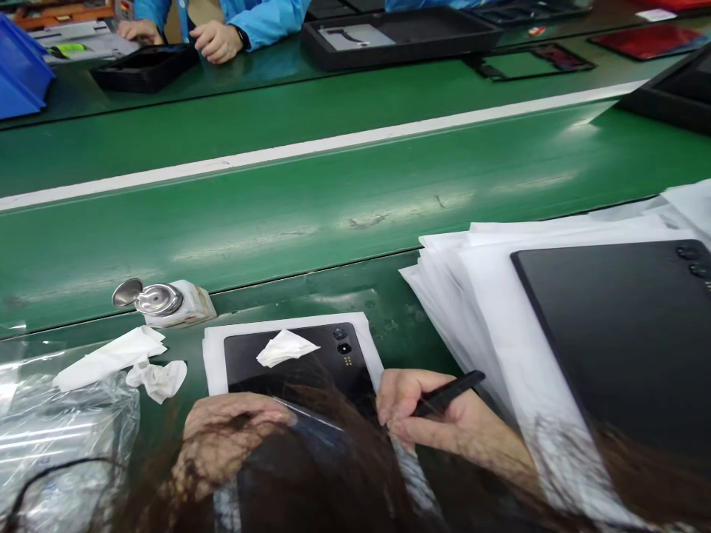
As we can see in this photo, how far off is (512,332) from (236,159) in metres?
0.500

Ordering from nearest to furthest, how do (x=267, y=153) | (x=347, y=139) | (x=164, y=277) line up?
(x=164, y=277)
(x=267, y=153)
(x=347, y=139)

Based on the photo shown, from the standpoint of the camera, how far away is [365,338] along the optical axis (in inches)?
11.99

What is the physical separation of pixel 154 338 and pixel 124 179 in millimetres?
380

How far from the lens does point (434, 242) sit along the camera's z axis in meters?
0.327

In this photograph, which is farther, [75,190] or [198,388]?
[75,190]

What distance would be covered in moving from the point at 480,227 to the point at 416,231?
115 mm

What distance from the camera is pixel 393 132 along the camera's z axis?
507 millimetres

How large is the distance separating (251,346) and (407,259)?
0.260 metres

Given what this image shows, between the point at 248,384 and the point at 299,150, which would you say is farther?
the point at 299,150

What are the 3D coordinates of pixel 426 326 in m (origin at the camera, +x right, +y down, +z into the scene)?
(0.081, 0.100, 0.349)

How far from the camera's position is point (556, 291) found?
26.3cm

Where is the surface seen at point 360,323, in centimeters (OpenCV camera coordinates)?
(0.3, 9.3, 31.2)

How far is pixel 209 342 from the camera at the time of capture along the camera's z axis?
0.245 metres

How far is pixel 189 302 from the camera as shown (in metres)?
0.196

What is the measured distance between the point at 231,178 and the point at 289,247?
215mm

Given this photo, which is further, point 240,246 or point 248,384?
point 240,246

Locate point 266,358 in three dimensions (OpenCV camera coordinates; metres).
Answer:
(-0.098, 0.137, 0.249)

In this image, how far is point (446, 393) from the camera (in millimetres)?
227

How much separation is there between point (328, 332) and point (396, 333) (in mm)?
89

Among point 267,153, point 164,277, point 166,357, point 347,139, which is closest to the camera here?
point 166,357

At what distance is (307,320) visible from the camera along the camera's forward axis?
289 millimetres

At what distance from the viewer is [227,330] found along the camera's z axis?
10.06 inches
